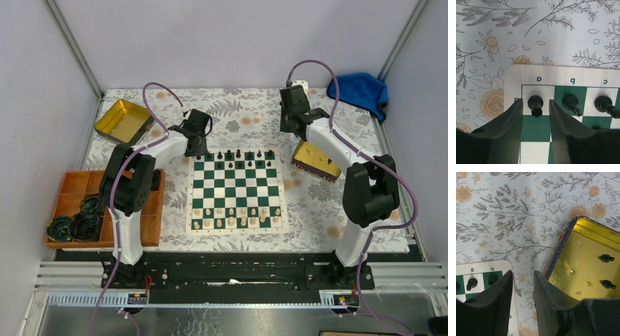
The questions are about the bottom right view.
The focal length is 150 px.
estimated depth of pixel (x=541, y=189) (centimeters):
28
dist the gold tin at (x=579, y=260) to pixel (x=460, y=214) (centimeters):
24
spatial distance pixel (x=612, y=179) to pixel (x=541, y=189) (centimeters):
14
